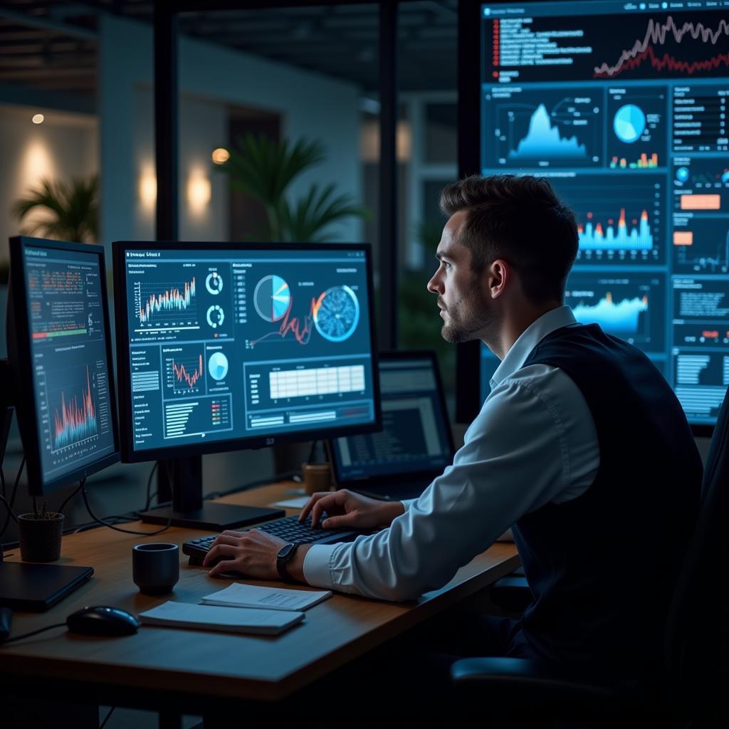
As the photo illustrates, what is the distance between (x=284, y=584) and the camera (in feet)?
5.87

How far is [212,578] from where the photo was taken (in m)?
1.82

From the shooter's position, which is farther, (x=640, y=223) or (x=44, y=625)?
(x=640, y=223)

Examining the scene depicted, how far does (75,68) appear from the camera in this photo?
9961mm

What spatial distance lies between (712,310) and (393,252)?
3.31 feet

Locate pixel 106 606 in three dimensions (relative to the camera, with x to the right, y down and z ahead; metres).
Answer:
(-0.39, 0.37, 1.58)

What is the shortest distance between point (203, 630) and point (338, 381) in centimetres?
104

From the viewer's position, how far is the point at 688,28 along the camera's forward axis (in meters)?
2.79

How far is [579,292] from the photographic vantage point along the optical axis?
2.89 m

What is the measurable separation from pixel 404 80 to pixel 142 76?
4.73 meters

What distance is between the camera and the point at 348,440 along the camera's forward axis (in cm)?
262

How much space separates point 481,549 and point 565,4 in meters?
1.79

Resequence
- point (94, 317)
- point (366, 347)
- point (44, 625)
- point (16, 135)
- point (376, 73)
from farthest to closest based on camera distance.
1. point (376, 73)
2. point (16, 135)
3. point (366, 347)
4. point (94, 317)
5. point (44, 625)

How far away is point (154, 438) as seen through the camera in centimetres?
212

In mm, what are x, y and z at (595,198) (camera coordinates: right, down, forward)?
(637, -459, 2859)

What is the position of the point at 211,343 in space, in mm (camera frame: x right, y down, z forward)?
(-327, -45, 2217)

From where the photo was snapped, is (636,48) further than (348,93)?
No

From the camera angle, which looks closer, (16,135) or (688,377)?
(688,377)

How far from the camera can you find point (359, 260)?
254 cm

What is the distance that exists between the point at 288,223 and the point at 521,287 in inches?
144

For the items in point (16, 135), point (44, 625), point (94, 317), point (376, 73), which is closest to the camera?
point (44, 625)

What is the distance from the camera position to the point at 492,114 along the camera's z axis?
2.90m

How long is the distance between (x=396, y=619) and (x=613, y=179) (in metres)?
1.66
